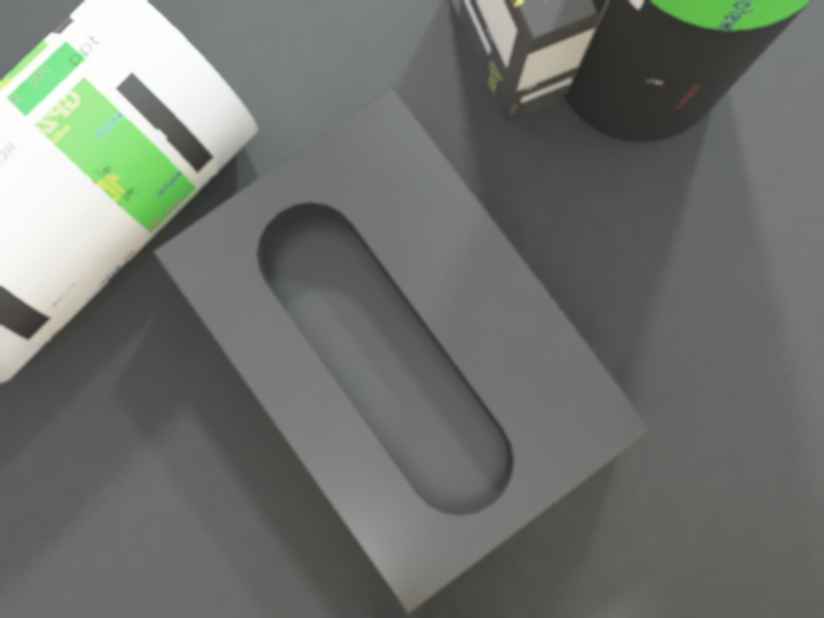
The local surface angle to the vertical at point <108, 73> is 86°.
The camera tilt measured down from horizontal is 82°.
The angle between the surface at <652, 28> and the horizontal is 90°.
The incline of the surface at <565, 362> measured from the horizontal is 0°.
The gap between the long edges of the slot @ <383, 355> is 28 millimeters.
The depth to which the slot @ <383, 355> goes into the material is 17 millimeters.
